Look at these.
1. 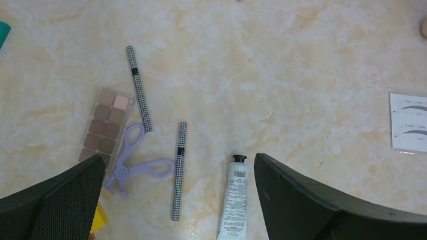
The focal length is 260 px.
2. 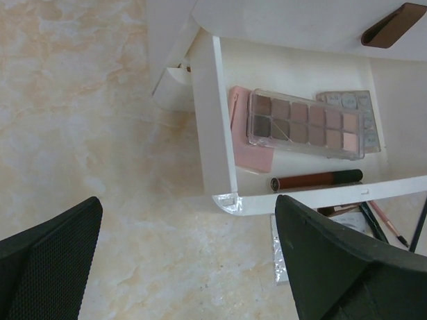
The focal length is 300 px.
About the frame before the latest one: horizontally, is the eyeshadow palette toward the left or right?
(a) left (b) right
(a)

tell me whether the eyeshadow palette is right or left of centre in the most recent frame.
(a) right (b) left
(a)

